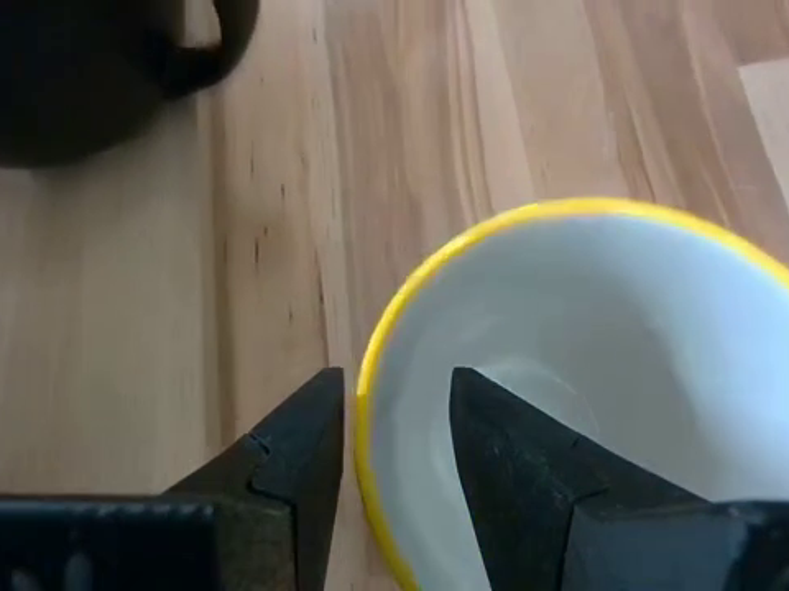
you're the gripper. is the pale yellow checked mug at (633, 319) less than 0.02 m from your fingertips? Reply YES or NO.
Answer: NO
